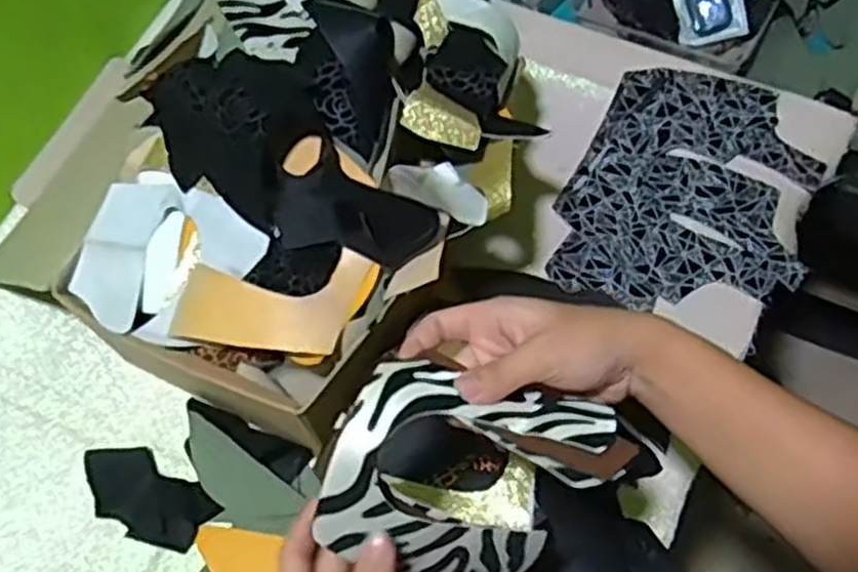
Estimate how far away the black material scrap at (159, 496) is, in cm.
58.5
